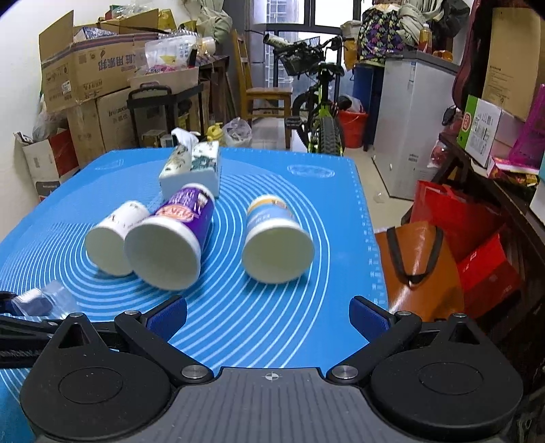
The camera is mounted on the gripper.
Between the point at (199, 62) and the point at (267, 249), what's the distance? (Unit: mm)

Looks like 1290 mm.

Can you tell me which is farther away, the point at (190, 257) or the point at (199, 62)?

The point at (199, 62) is the farther one.

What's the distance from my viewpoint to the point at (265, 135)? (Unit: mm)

Estimated at 2085 mm.

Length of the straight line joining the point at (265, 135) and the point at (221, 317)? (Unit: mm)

The distance is about 2102 mm.

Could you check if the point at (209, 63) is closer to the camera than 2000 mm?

yes

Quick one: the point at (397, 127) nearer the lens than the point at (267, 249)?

no

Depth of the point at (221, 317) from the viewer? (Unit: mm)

It's about 225 mm away.

